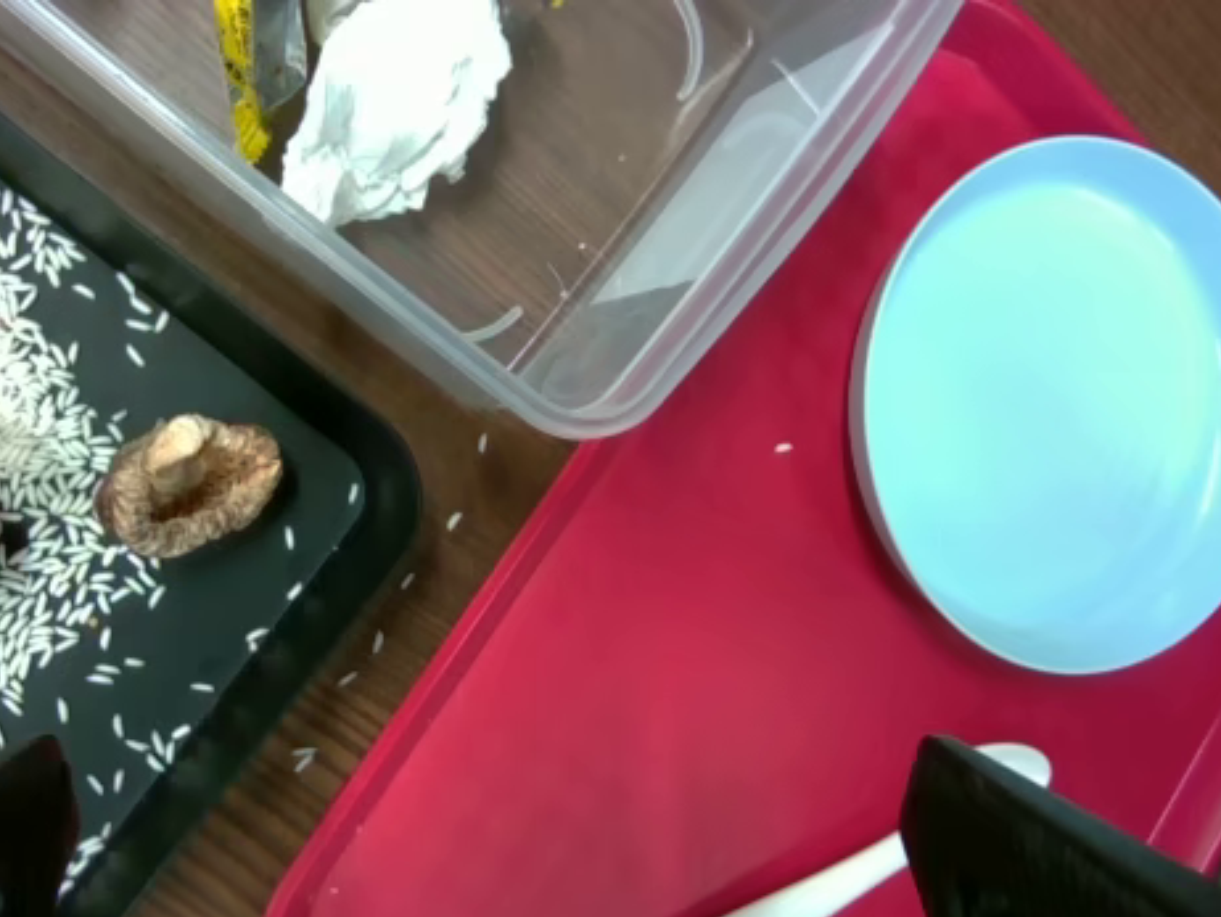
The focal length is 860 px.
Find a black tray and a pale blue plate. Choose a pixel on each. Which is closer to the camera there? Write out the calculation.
Black tray: at (244, 373), depth ≈ 24.3 cm
Pale blue plate: at (1071, 387), depth ≈ 31.5 cm
Depths: 24.3 < 31.5
Answer: black tray
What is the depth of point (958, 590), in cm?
30.3
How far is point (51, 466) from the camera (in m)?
0.231
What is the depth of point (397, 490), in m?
0.251
